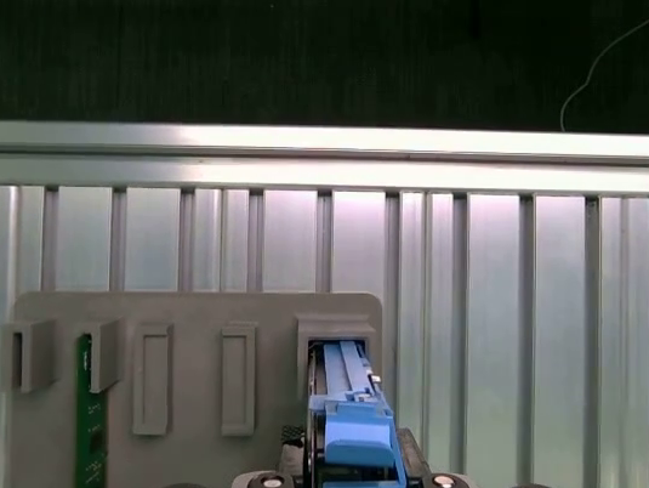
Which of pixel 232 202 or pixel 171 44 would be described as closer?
pixel 232 202

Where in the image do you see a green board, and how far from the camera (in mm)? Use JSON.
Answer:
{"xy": [86, 425], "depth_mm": 247}

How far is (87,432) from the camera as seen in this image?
24.8cm

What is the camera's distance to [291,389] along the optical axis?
26.7 cm

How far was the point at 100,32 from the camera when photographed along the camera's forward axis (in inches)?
42.63

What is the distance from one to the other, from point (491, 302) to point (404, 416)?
0.275 feet

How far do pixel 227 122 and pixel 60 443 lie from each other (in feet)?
3.008

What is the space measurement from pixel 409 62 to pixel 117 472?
1049mm

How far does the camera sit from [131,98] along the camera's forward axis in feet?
3.555

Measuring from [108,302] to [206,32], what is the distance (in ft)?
3.234

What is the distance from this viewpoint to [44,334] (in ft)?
0.828

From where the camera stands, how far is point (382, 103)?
110.1 centimetres

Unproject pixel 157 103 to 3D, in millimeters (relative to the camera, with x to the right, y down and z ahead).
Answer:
(-383, -321, 1085)

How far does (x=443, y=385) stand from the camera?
281mm

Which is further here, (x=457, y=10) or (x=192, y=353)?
(x=457, y=10)

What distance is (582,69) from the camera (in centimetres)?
112.0

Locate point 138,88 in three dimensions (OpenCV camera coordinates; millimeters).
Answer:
(-426, -357, 1084)

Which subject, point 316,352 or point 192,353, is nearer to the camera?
point 316,352
